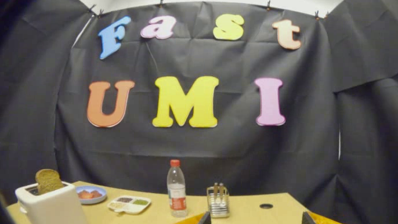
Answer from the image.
Q1. Which is closer to where the photo was taken from, the surface at (x=238, y=119) or the smooth wooden counter at pixel (x=247, y=220)? Use a full sentence.
A1. Weighing the surface at (x=238, y=119) against the smooth wooden counter at pixel (x=247, y=220) for camera distance, the nearer is the smooth wooden counter at pixel (x=247, y=220).

Q2. From the camera, how far is the surface at (x=283, y=67) (cm)? Use a full sentence.
A2. From the lens, the surface at (x=283, y=67) is about 102.3 cm away.

Q3. How far back from the lens is the surface at (x=295, y=104) (cm)? Use a full sentence.
A3. The surface at (x=295, y=104) is at a depth of 98.2 cm.

Q4. Camera distance of the surface at (x=314, y=66) (cm)? Use a full sentence.
A4. In camera coordinates, the surface at (x=314, y=66) has a depth of 99.6 cm.

